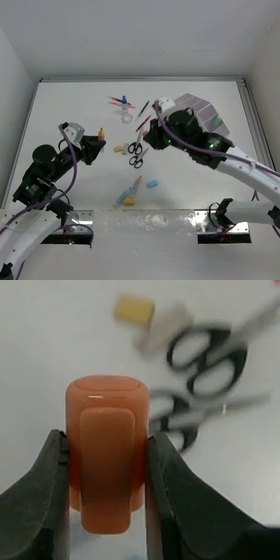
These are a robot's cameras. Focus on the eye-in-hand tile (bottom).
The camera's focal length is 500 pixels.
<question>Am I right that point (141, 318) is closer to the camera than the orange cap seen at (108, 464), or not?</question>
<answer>No</answer>
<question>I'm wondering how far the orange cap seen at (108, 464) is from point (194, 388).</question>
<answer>Approximately 29.2 centimetres.</answer>
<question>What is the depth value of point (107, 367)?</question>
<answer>Approximately 44.0 centimetres.</answer>
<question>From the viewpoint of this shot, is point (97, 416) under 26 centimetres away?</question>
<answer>Yes</answer>
